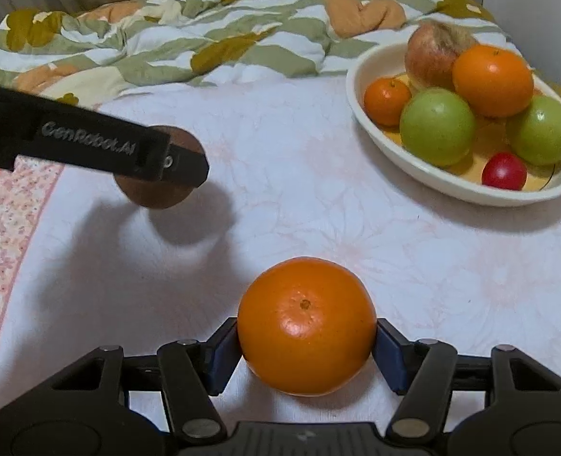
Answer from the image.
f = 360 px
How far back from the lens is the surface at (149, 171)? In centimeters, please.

11.5

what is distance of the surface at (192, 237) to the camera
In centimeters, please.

22.4

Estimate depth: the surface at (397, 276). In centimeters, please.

19.3

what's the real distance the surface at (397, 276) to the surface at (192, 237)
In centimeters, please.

12.8

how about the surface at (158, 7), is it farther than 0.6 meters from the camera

Yes

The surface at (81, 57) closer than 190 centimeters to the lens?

Yes

